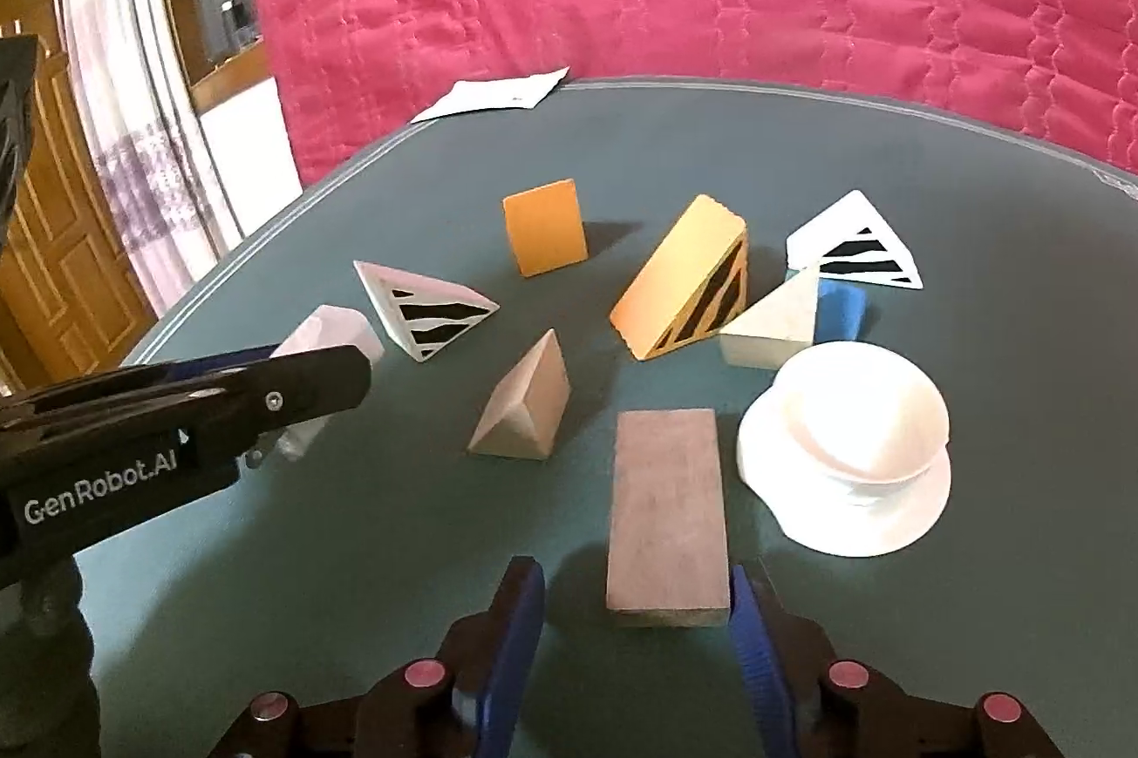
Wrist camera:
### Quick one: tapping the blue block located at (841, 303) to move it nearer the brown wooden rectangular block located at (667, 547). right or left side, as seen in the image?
Right.

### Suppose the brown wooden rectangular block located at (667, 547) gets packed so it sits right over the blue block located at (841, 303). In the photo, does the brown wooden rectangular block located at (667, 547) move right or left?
Right.

